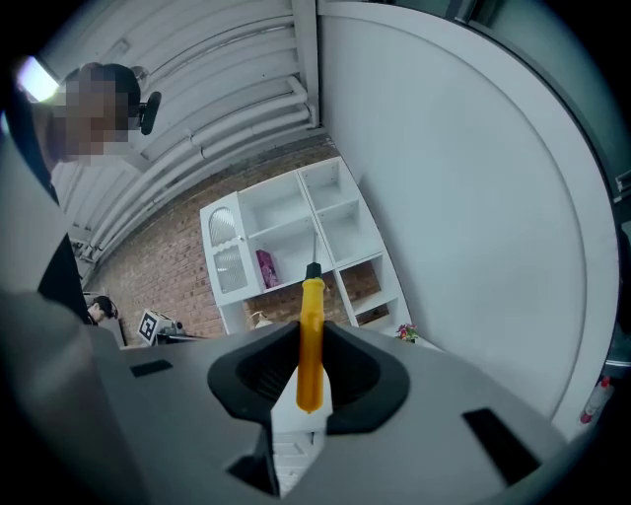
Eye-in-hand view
<question>So which is further, point (x=404, y=125) or point (x=286, y=377)?</question>
<answer>Point (x=404, y=125).</answer>
<question>I'm trying to figure out if point (x=222, y=224) or point (x=285, y=121) is closer to the camera. Which?</question>
<answer>Point (x=222, y=224).</answer>
<question>Is the distance from the camera to point (x=334, y=190) greater than the distance to point (x=391, y=295)? Reply YES or NO.</question>
<answer>YES.</answer>
<question>How far from the camera would you say point (x=353, y=233) is?</question>
<answer>Approx. 103.8 cm.</answer>
<question>Estimate the true distance between point (x=334, y=190) and point (x=391, y=295).</question>
<answer>Approx. 85.0 cm.</answer>
<question>Please determine how far apart point (x=286, y=377) and point (x=353, y=233) are.</question>
<answer>Approx. 101.7 cm.</answer>
